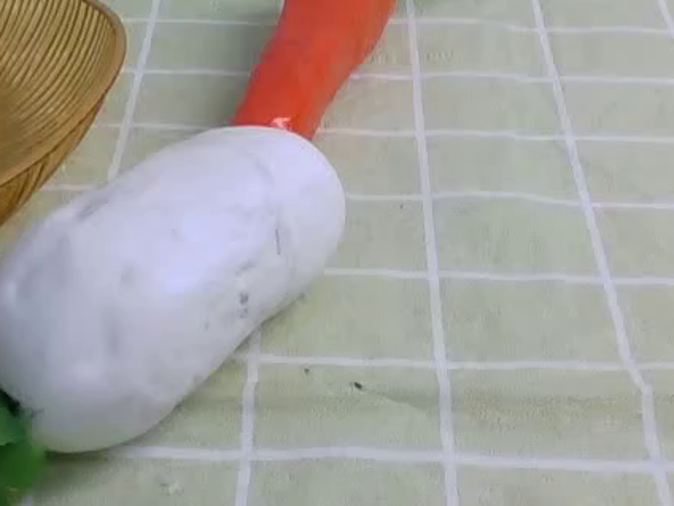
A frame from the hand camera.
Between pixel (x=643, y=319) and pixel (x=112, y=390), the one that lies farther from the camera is pixel (x=643, y=319).
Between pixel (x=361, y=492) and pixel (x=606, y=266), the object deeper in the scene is pixel (x=606, y=266).
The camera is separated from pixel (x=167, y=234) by 33 cm.
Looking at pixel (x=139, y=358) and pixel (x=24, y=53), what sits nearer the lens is pixel (x=139, y=358).
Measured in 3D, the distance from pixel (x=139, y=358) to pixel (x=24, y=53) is 18 cm.
